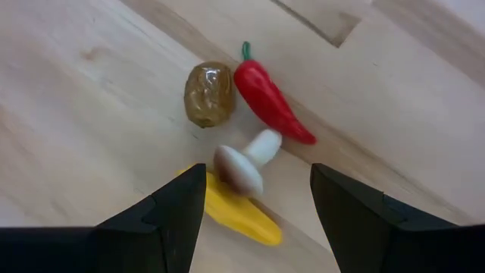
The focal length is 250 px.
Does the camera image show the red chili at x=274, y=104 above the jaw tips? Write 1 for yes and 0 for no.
1.
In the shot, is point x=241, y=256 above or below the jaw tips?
Below.
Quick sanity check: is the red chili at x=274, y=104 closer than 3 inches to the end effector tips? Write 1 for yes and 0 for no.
1
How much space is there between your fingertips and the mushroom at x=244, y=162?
Approximately 11 millimeters.
